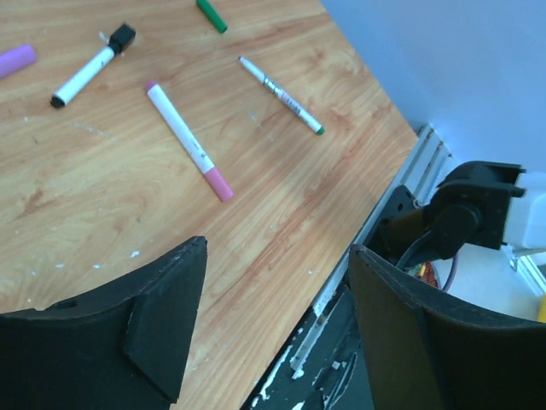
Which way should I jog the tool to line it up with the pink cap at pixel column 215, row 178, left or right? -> left
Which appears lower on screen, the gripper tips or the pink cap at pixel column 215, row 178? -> the gripper tips
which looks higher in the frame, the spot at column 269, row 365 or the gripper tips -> the gripper tips
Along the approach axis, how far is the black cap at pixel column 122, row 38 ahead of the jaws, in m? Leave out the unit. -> 0.209
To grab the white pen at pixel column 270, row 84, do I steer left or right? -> left
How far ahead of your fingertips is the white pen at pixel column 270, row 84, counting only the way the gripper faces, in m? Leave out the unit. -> 0.270
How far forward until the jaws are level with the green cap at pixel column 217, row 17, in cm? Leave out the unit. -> 31.2
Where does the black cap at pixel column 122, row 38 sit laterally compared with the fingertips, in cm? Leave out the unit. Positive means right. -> -13.8
